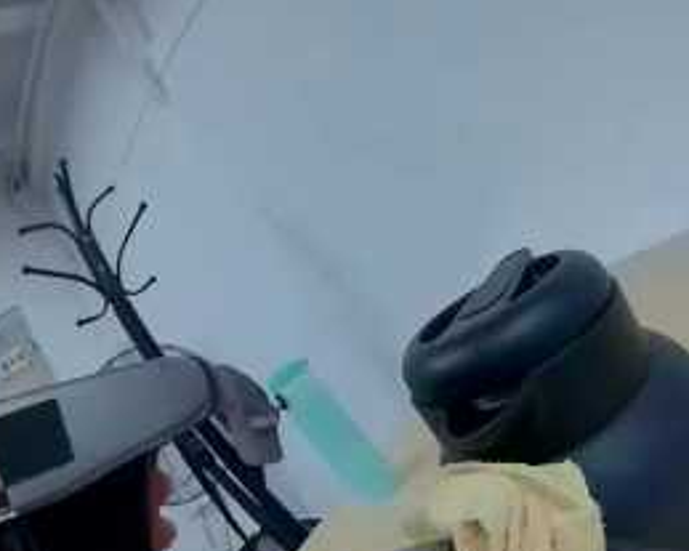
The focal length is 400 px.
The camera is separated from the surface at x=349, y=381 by 63.7 in.
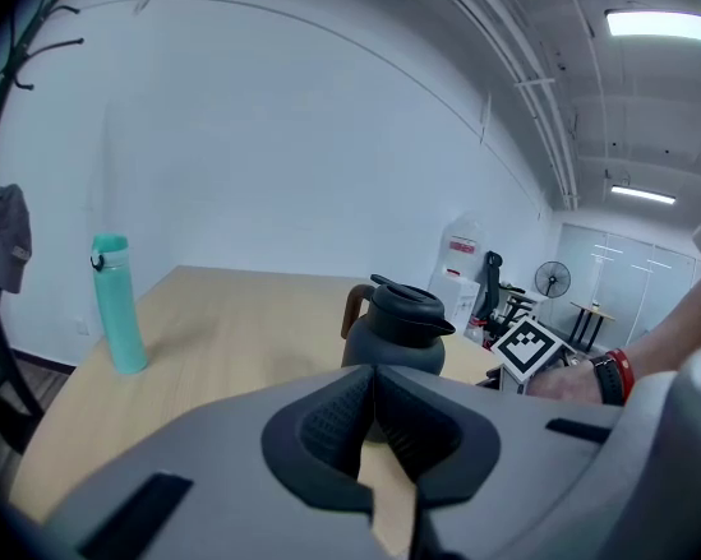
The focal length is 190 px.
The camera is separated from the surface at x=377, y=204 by 44.0 in.
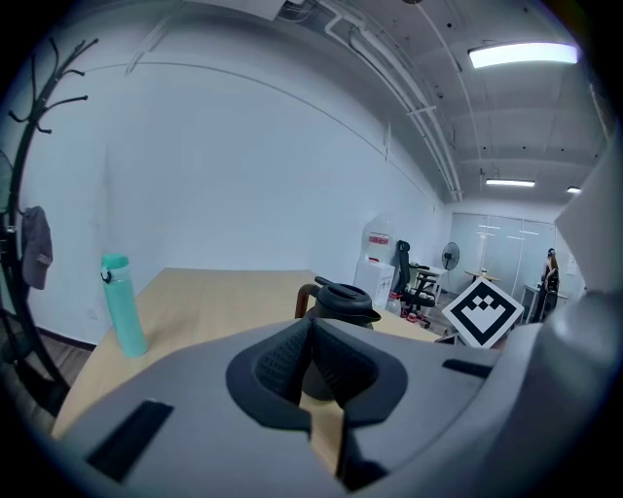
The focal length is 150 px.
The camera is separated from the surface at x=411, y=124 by 71.0 in.
